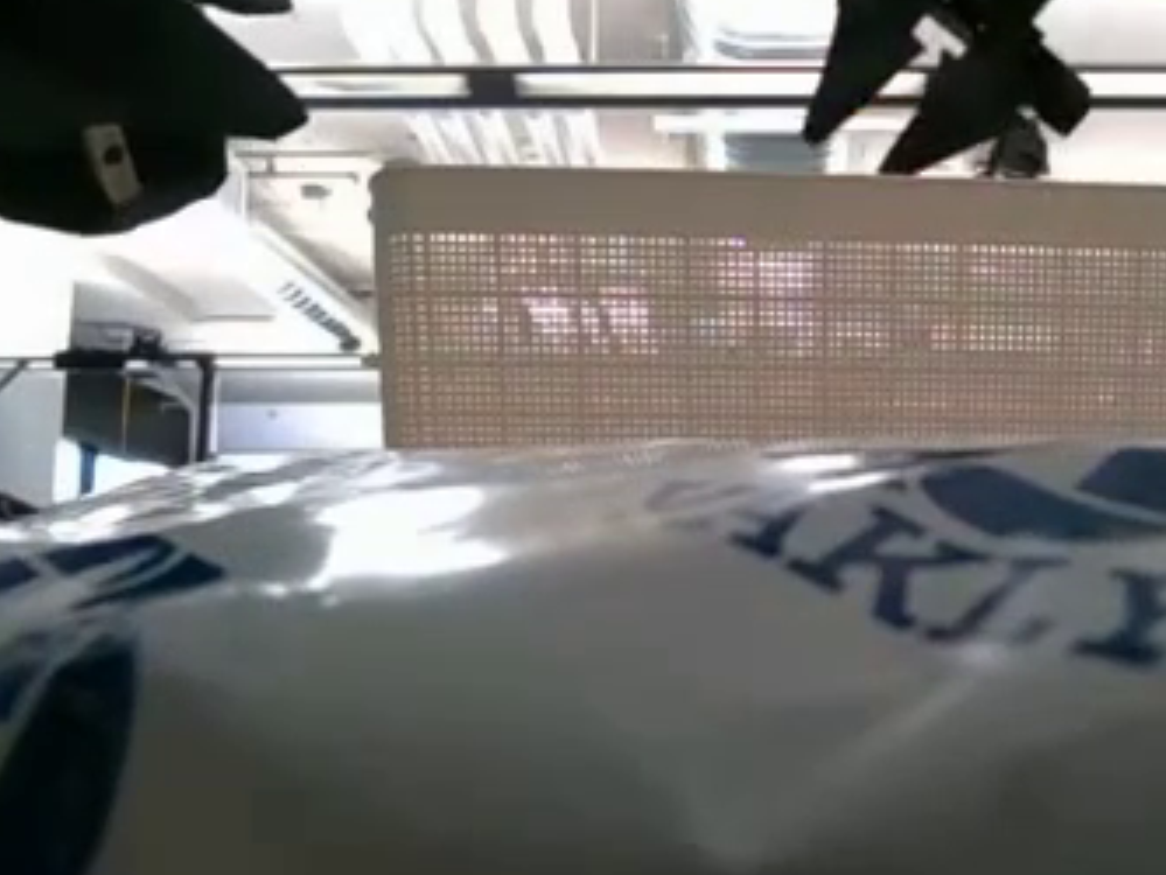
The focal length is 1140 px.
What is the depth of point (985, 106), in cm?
57.0
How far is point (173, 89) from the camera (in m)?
0.242
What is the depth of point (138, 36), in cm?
25.4
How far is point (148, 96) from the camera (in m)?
0.245
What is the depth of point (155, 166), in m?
0.331
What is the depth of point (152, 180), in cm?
32.8
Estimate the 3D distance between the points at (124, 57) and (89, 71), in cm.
0.8
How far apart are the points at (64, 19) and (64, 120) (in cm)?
2.8
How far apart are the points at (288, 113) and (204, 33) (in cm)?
3.5
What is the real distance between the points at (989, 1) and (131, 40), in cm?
37.2
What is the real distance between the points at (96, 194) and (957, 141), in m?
0.398
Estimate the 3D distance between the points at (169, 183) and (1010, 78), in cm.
40.6
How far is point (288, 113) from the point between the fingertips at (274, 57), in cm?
1.3
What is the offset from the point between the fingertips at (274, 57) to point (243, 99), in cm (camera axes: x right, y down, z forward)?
-1.0, 0.6, 0.8
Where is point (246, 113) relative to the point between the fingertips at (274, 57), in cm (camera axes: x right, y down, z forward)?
-0.9, 0.9, 0.7
